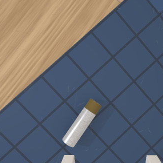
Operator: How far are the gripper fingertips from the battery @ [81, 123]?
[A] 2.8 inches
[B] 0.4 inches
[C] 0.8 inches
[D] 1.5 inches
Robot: [A]
